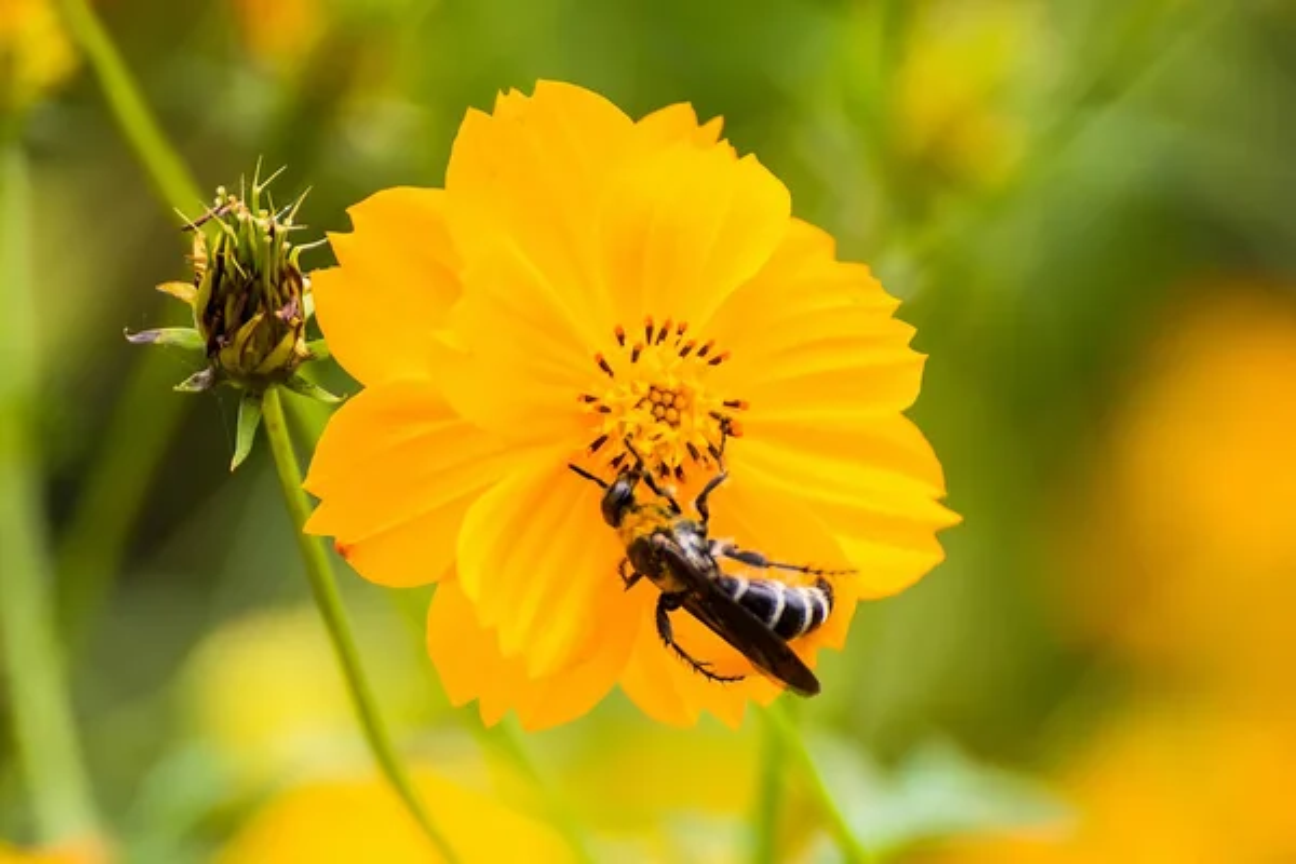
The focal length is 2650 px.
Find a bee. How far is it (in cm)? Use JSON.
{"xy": [709, 584], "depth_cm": 21.6}
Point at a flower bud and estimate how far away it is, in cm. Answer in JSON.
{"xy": [245, 303], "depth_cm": 20.2}
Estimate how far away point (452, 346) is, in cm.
20.5
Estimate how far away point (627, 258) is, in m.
0.22
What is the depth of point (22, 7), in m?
0.26
